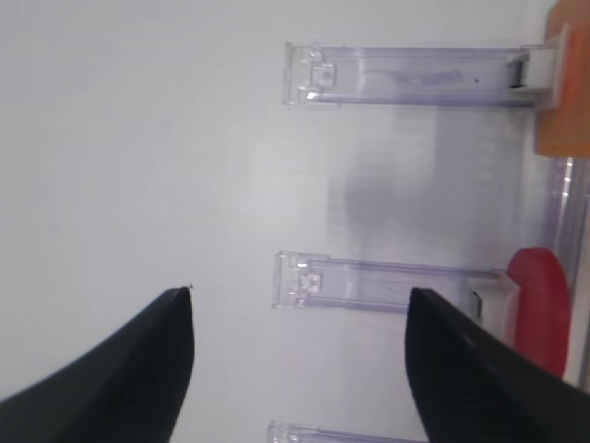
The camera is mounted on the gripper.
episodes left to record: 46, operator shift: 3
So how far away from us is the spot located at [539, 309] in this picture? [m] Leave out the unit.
0.23
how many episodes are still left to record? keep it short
46 episodes
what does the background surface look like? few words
plain, smooth, whitish surface
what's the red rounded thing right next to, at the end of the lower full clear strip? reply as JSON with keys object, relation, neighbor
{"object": "red rounded thing", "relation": "next to", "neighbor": "white block"}
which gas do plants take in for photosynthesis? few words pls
carbon dioxide
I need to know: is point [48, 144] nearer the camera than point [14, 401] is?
No
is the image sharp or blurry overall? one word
Blurry
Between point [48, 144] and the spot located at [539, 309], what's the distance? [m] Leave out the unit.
0.33
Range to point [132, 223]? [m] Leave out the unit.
0.33
